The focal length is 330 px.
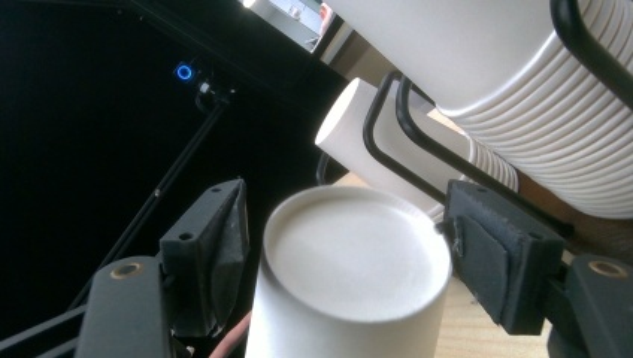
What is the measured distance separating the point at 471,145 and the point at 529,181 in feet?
0.149

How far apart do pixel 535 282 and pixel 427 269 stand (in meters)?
0.023

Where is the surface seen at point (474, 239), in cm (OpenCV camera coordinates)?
(4.0, 1.5, 8.2)

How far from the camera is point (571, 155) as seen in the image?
135mm

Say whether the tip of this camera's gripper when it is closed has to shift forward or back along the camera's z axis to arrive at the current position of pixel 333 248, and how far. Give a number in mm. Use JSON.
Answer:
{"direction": "back", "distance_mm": 28}

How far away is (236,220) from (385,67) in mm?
1872

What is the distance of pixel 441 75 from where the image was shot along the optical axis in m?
0.131

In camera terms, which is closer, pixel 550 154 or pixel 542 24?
pixel 542 24

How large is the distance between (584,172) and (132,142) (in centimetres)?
143.9

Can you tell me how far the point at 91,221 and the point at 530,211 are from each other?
4.757 ft

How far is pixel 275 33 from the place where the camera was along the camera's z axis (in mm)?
1257

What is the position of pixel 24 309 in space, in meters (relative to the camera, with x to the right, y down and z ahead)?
(-1.077, 0.483, 1.194)

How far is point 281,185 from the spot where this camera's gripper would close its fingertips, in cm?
133.5

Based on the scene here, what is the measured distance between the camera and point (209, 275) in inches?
2.77

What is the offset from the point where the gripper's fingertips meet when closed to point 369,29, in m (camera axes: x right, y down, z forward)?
(0.013, -0.068, 0.021)

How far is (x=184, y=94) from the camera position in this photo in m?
1.355

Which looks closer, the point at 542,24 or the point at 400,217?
the point at 400,217

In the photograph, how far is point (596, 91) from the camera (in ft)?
0.385

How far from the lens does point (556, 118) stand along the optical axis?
0.410 ft

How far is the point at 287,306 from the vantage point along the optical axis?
0.076 m

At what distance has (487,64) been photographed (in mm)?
119

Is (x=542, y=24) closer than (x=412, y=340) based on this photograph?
No

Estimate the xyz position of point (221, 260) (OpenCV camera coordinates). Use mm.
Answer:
(-22, 19, 74)

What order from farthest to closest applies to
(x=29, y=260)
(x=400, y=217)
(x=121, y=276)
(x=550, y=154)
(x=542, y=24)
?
(x=29, y=260) → (x=550, y=154) → (x=542, y=24) → (x=400, y=217) → (x=121, y=276)

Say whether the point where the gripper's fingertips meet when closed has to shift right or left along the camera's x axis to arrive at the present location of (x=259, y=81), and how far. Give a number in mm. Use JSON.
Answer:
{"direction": "left", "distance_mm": 239}

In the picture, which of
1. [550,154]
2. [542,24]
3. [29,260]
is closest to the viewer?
[542,24]
